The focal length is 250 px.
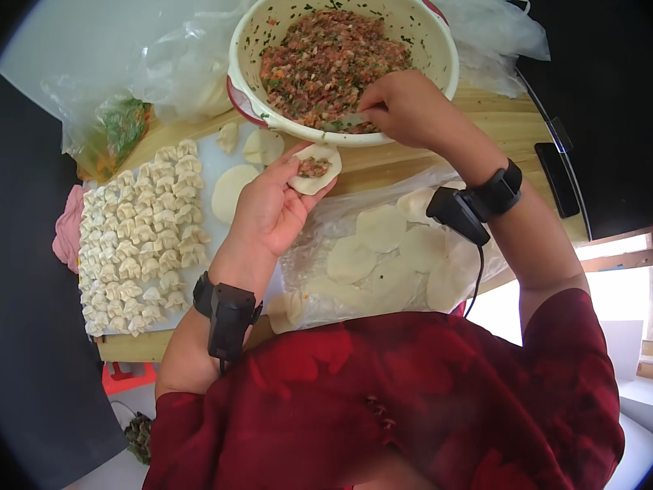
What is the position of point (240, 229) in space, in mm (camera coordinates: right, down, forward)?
(-81, -14, 229)

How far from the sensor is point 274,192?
24.4 cm

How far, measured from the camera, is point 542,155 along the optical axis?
33.5 centimetres

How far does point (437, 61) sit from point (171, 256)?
1.593 feet

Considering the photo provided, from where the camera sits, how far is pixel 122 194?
0.338m

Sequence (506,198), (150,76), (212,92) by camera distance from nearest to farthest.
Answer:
(506,198)
(150,76)
(212,92)

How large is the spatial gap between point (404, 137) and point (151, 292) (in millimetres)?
399

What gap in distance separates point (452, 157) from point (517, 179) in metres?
0.071

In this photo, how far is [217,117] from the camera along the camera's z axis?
40.4 centimetres

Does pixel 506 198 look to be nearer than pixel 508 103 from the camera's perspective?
Yes

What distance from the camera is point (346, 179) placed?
37.5 cm

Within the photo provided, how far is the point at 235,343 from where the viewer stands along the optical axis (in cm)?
20.9

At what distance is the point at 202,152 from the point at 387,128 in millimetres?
305

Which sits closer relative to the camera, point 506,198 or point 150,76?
point 506,198

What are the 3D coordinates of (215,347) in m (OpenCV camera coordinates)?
(-0.102, 0.093, 0.201)

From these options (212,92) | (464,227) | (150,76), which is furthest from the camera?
(212,92)

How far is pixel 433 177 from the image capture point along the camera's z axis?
12.32 inches

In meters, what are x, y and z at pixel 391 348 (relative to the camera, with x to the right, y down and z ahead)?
(0.061, 0.099, 0.221)

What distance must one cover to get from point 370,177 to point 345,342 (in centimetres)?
24.7

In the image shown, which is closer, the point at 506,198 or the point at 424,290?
the point at 506,198

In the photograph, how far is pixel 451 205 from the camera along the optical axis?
21.2cm

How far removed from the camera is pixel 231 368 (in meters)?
0.226

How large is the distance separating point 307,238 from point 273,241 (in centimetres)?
10.5
